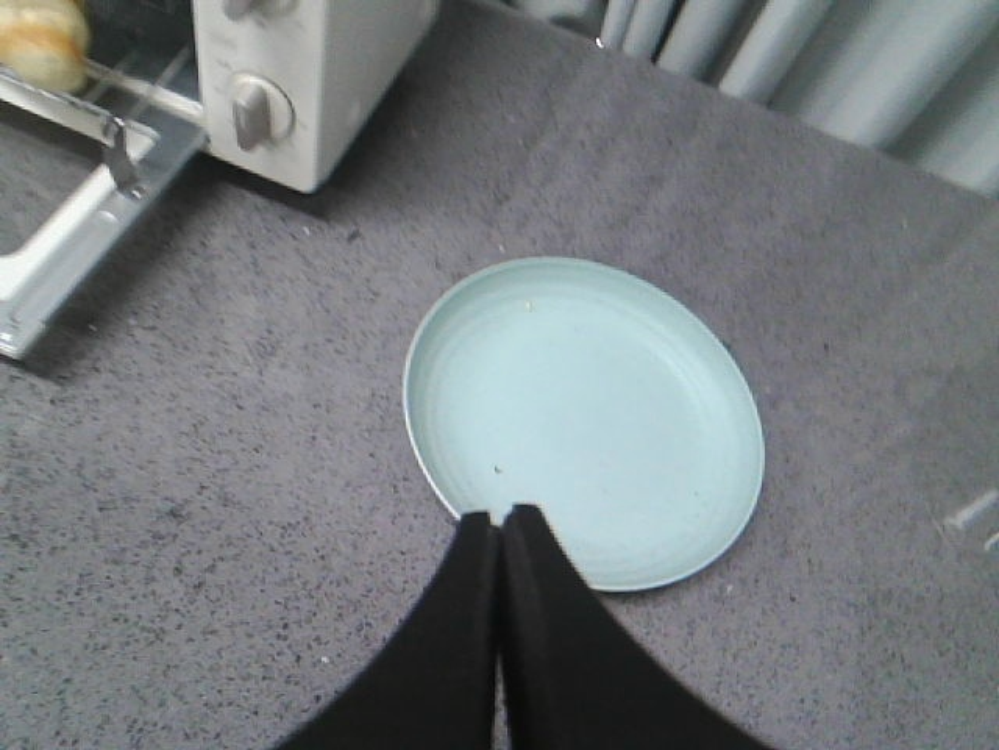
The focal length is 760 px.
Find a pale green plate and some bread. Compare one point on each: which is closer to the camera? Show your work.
Pale green plate: at (567, 391), depth ≈ 44.1 cm
Bread: at (42, 32), depth ≈ 35.4 cm
Comparison: 35.4 < 44.1
Closer to the camera: bread
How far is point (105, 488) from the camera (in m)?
0.353
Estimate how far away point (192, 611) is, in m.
0.334
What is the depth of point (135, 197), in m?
0.396
